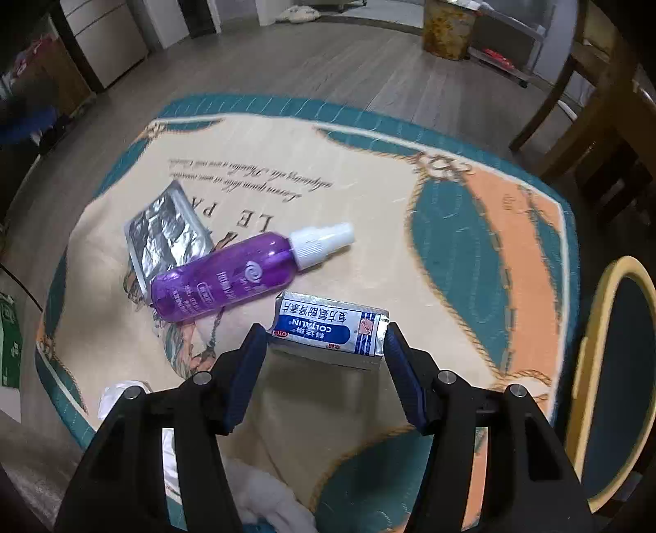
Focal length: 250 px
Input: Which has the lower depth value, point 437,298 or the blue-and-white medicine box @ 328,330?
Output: The blue-and-white medicine box @ 328,330.
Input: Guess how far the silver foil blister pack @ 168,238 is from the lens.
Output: I'd say 16 centimeters.
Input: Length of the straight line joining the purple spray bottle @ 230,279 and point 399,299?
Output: roughly 10 centimeters
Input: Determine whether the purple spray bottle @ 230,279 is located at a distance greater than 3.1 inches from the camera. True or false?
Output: true
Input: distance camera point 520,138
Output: That's 44 centimeters.
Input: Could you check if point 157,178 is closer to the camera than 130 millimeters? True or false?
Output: false
